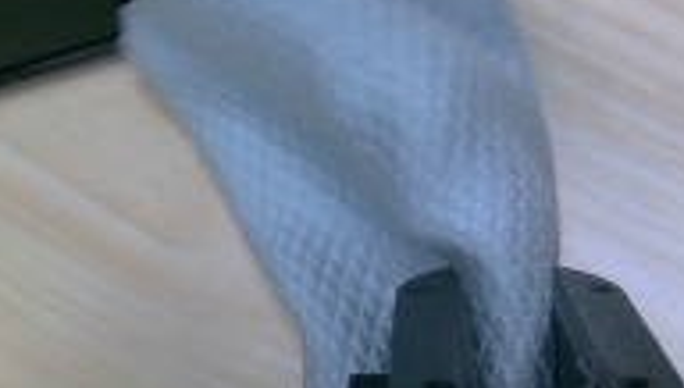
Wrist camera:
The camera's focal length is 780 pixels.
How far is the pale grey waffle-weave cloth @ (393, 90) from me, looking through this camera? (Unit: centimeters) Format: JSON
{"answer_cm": 10.1}
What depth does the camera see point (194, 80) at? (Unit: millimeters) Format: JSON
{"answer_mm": 128}
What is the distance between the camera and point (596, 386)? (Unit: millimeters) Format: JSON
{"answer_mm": 69}
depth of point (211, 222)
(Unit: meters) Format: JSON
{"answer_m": 0.135}
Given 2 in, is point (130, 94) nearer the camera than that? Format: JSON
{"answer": false}
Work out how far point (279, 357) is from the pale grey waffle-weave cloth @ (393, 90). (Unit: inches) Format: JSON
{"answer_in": 2.0}
